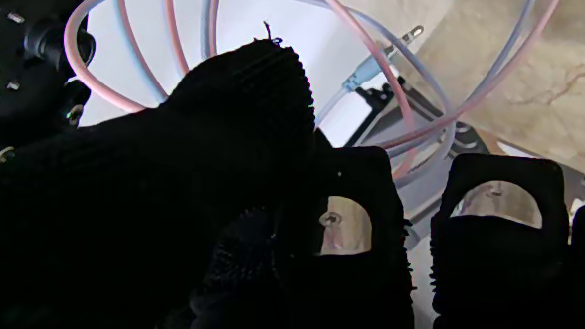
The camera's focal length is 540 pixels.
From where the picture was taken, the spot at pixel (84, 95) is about 9.8 inches away.
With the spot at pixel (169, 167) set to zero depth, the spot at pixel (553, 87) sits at 15.4 inches.
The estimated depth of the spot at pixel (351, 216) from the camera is 3.8 inches.
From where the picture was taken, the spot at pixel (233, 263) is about 4.8 inches away.
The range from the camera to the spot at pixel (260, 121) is 3.5 inches.
